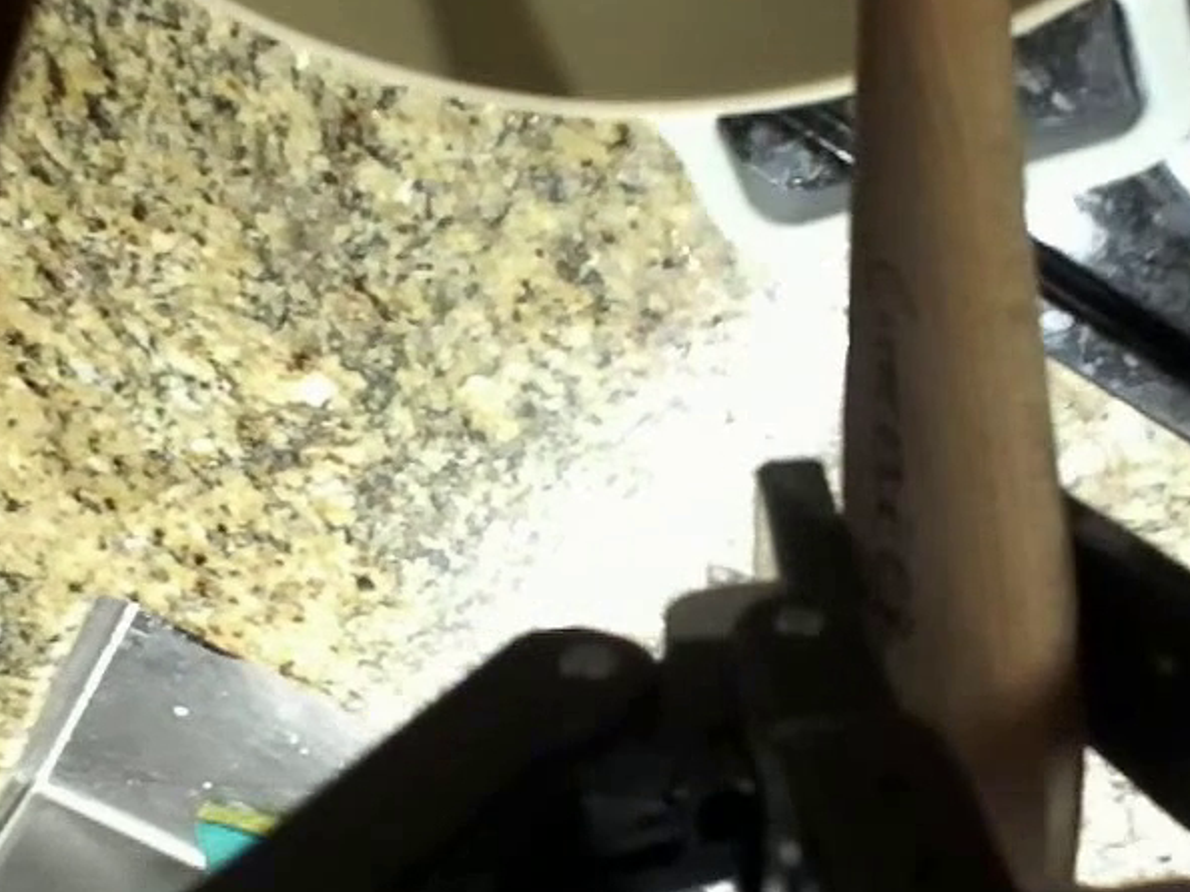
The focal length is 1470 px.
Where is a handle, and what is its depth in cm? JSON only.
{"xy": [948, 389], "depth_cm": 14.3}
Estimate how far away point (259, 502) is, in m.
0.584
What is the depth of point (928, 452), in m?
0.143
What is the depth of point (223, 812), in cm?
108.2
